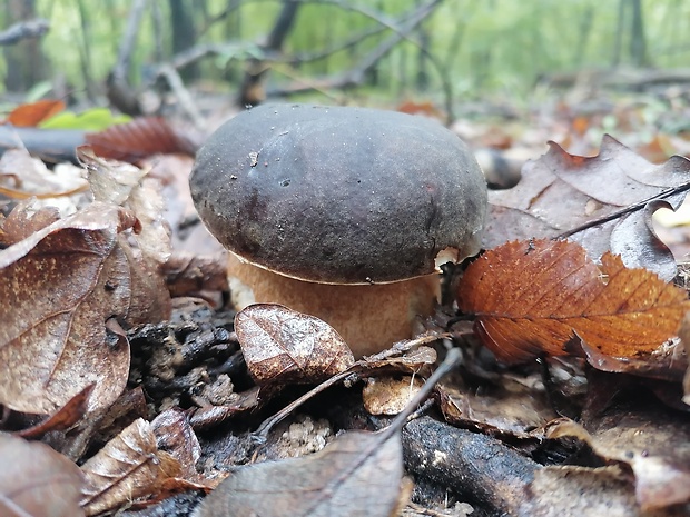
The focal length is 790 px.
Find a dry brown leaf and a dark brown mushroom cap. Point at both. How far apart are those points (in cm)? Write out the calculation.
Dry brown leaf: at (567, 302), depth ≈ 19.9 cm
Dark brown mushroom cap: at (338, 191), depth ≈ 20.0 cm
Gap in the image plane ≈ 6.4 cm
Depth gap = 20.0 − 19.9 = 0.1 cm
Distance = √(gap in the image plane² + depth gap²) = √(6.4² + 0.1²) = 6.4 cm
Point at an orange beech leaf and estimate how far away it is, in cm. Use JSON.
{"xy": [139, 140], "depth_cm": 39.0}
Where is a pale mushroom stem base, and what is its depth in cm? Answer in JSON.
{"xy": [344, 302], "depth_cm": 22.5}
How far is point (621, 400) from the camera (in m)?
0.188
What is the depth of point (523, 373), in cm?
22.9
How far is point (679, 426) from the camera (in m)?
0.170
